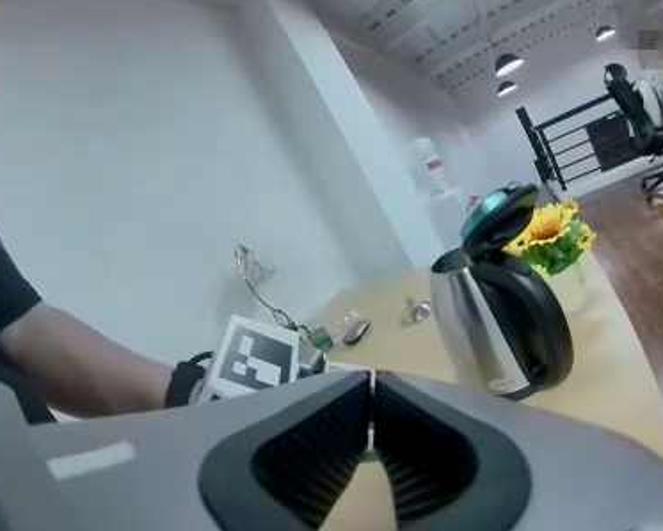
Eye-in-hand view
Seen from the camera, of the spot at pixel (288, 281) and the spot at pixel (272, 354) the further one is the spot at pixel (288, 281).
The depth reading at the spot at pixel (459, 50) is 335.4 centimeters.
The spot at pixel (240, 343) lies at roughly 19.7 centimeters from the camera.
